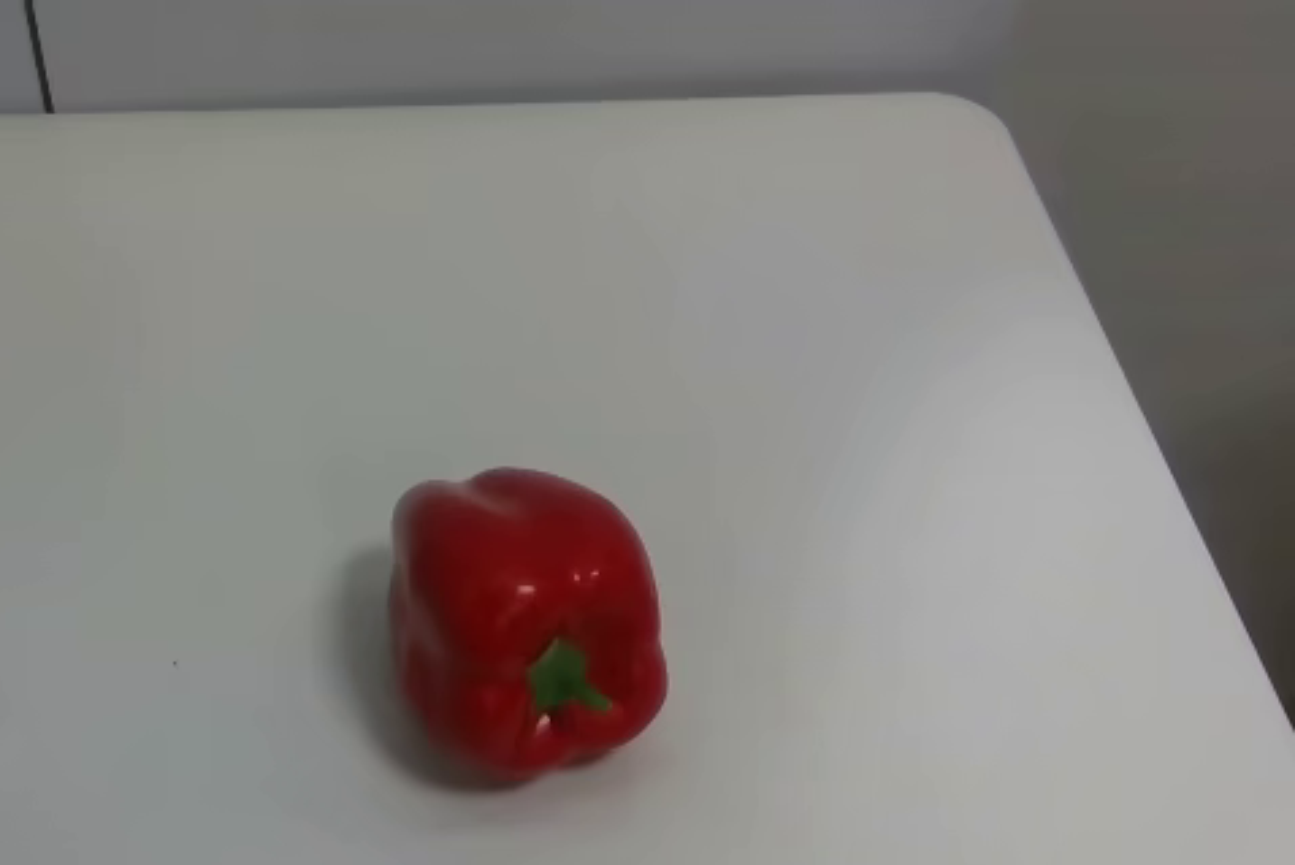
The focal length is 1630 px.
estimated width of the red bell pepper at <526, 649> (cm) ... 7.4
